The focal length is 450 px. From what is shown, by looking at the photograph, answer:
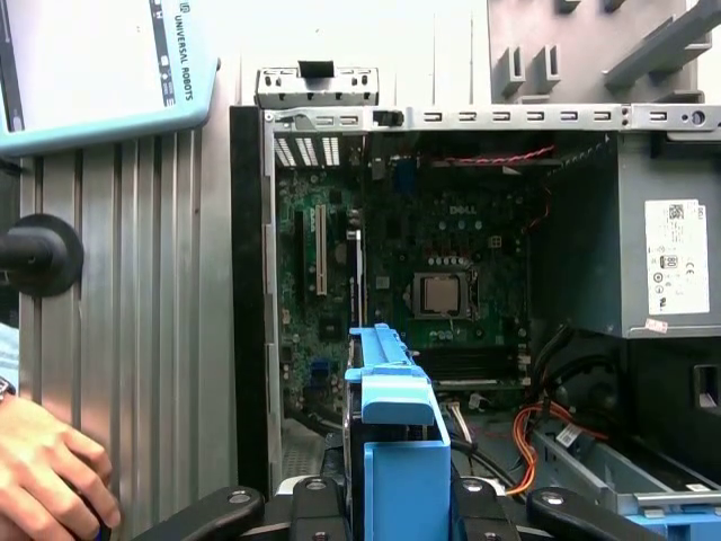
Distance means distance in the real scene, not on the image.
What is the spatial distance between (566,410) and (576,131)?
0.892 feet

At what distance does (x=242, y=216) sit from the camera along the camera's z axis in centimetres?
27.8

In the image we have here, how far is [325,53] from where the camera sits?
0.452m

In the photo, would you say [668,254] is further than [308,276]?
No

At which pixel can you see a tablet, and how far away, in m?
[103,68], 0.417 m

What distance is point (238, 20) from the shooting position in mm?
449

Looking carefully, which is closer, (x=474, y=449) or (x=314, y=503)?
(x=314, y=503)

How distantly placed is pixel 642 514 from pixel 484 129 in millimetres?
278

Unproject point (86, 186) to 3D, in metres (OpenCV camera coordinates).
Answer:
(-0.277, -0.091, 0.445)

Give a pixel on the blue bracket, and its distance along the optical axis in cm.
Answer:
[394,420], 10.8 cm

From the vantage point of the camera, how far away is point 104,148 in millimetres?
445

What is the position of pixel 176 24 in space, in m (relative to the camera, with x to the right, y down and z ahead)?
(-0.171, -0.233, 0.408)

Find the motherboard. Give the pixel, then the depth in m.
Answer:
(439, 293), 0.432 m

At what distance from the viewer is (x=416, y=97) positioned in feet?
1.491

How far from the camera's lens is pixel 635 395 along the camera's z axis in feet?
1.424

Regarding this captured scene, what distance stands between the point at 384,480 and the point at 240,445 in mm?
197

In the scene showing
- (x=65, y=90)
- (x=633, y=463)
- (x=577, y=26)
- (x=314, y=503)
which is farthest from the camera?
(x=577, y=26)

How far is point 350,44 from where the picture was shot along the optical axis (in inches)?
17.82

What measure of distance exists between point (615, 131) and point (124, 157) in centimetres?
43.6

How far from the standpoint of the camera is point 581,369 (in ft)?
1.461
